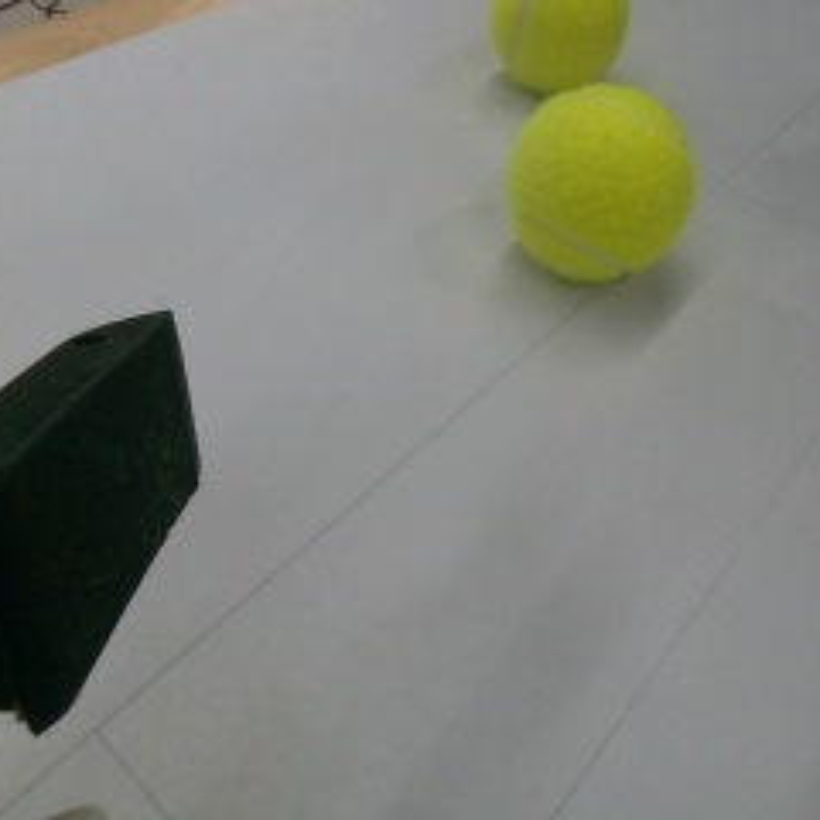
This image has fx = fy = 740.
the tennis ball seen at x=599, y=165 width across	0.06 m
